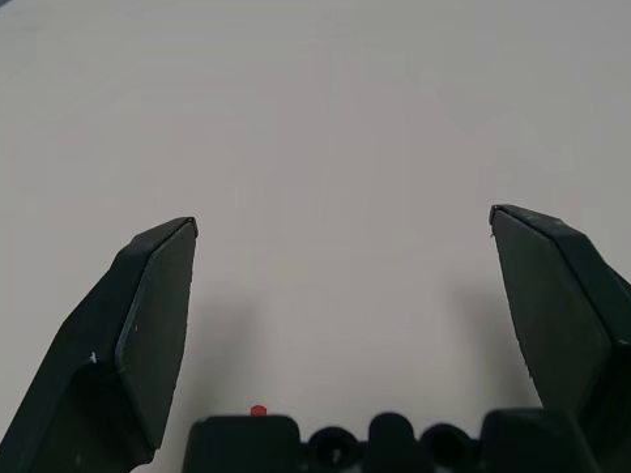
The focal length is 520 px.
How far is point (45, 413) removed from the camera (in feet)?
0.23

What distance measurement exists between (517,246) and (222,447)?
0.248ft

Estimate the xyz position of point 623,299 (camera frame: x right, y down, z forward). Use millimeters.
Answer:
(49, 10, 83)

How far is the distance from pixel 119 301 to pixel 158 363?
0.01 m

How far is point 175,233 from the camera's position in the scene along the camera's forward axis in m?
0.11

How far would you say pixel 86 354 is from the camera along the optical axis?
7.7 cm

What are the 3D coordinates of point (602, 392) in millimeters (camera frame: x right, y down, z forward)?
(45, 24, 81)

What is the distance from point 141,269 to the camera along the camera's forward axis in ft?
0.30

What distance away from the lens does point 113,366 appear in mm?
77

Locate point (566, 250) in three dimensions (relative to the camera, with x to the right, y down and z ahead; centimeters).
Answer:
(4.6, 0.2, 9.4)

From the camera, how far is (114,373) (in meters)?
0.08

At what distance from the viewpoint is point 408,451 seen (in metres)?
0.06

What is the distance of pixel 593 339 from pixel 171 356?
7.5 centimetres

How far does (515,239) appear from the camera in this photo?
112 mm

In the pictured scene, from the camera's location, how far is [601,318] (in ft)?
0.26
